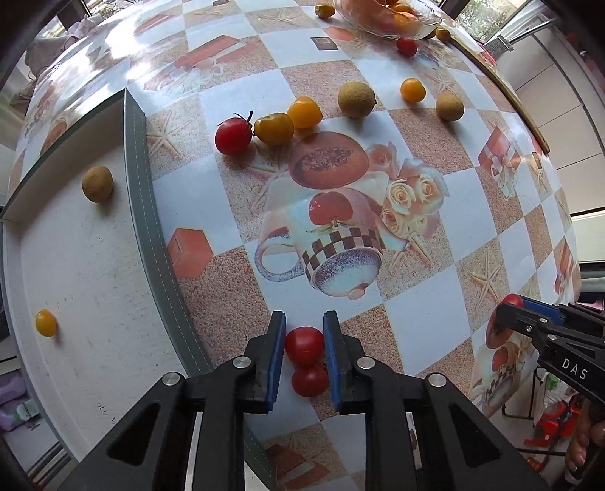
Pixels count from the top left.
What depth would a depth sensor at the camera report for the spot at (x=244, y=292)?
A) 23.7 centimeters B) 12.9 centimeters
B
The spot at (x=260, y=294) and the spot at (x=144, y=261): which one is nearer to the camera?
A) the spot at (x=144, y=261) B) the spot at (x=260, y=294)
A
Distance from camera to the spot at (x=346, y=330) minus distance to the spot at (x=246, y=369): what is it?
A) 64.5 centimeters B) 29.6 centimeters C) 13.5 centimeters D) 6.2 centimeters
D
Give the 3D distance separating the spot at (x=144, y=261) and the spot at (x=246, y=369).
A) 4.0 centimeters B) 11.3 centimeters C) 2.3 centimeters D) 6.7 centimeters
D
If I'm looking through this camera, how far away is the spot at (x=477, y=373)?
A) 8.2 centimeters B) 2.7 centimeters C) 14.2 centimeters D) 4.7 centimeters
C
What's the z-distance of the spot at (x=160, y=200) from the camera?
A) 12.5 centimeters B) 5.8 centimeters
A
